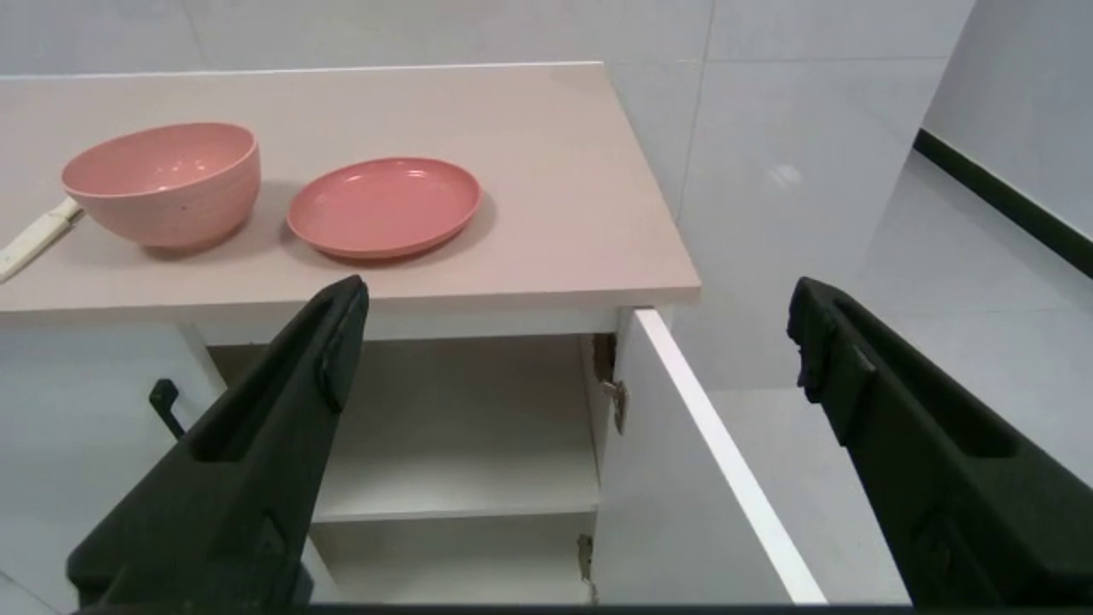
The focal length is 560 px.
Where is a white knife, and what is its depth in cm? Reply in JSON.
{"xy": [58, 219], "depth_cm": 51.1}
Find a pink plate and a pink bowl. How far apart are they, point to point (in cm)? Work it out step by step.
Pink plate: at (388, 205), depth ≈ 52.9 cm
Pink bowl: at (146, 178), depth ≈ 50.6 cm
Offset across the image ≈ 21.8 cm
Depth offset = 52.9 - 50.6 = 2.3 cm
Total distance = √(offset across the image² + depth offset²) = √(21.8² + 2.3²) = 21.9 cm
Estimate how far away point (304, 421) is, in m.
0.093
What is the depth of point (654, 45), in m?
0.881
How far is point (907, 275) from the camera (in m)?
1.579
